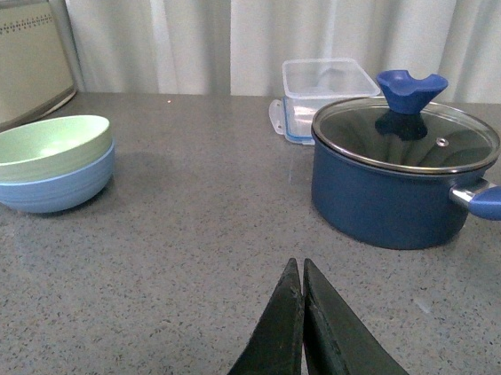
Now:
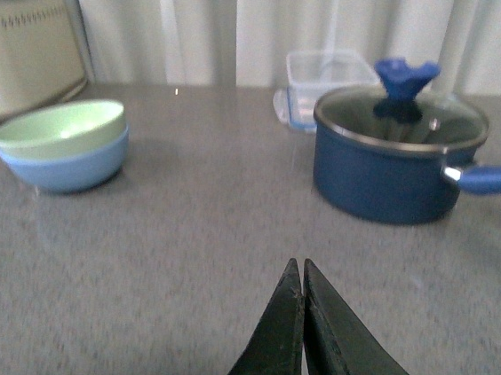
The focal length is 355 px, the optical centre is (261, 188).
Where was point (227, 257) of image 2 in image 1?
[219, 288]
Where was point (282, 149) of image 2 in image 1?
[278, 163]
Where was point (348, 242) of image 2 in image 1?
[350, 269]
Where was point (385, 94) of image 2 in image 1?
[386, 107]
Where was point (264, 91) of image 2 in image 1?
[259, 101]
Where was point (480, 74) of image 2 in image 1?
[481, 81]
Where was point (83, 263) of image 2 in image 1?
[61, 296]
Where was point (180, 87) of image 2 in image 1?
[172, 96]
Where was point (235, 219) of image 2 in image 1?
[228, 243]
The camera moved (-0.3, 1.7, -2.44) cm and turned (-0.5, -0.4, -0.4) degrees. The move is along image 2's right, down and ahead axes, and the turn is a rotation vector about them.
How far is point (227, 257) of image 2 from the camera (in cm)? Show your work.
Same point in image 1: (219, 288)
Lens distortion: small
Without the rotation = (219, 288) rotated by (0.5, 0.4, 0.4) degrees = (221, 284)
Shift in y = 284 - 257 = 27 px
Pixels from centre = 284 - 188 = 96 px
Depth = (focal length × move down - pixels from centre × move ahead) / shift = (355 × 1.7 - 96 × (-2.44)) / 27 = (603.5 - (-234.24)) / 27 = 837.74 / 27 = 31.0 cm
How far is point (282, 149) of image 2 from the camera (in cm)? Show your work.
Same point in image 1: (278, 163)
Lens distortion: small
Without the rotation = (278, 163) rotated by (0.5, 0.4, 0.4) degrees = (281, 160)
Shift in y = 160 - 149 = 11 px
Pixels from centre = 160 - 188 = -28 px
Depth = (focal length × move down - pixels from centre × move ahead) / shift = (355 × 1.7 - (-28) × (-2.44)) / 11 = (603.5 - 68.32) / 11 = 535.18 / 11 = 48.7 cm
